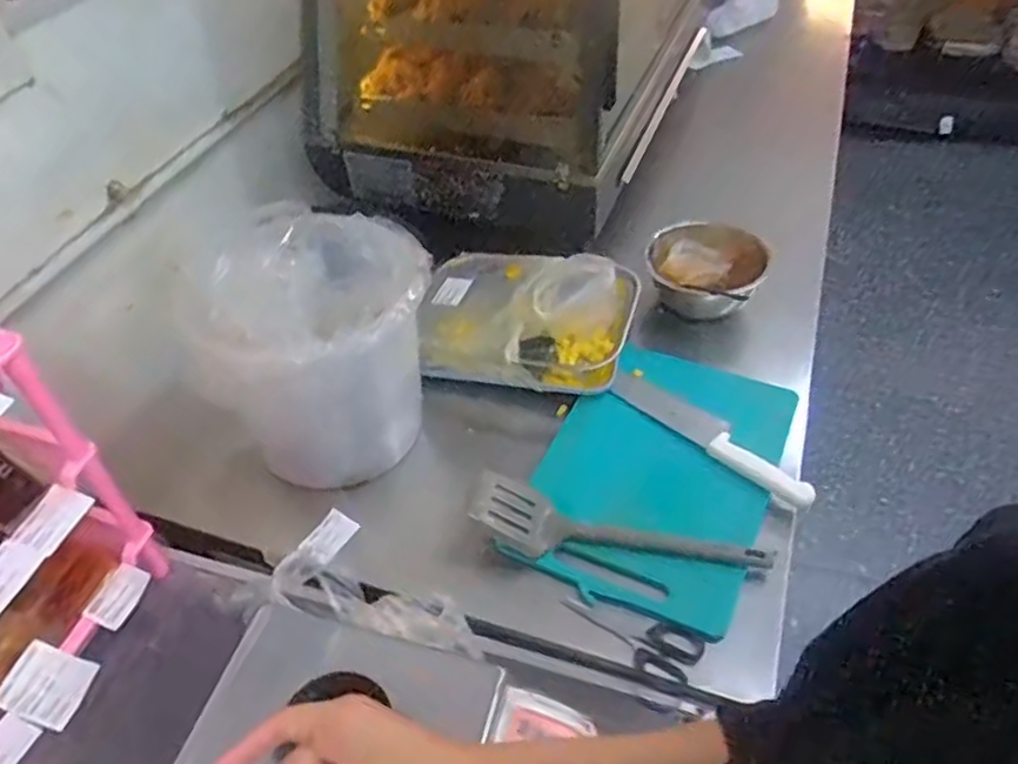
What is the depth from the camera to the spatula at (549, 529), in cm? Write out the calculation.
Edges: (477, 484), (770, 568)
Real size across the line of sight ~ 32.4 cm
Size in the image = sqrt((770 - 477)**2 + (568 - 484)**2) = 305 px
Focal length ~ 740 px
Depth = focal length * real size / size in the image = 740 * 32.4 / 305 = 78.6 cm
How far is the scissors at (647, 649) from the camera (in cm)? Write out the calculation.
Edges: (562, 602), (706, 647)
Real size across the line of sight ~ 14.7 cm
Size in the image = sqrt((706 - 562)**2 + (647 - 602)**2) = 151 px
Depth = focal length * real size / size in the image = 740 * 14.7 / 151 = 72.0 cm
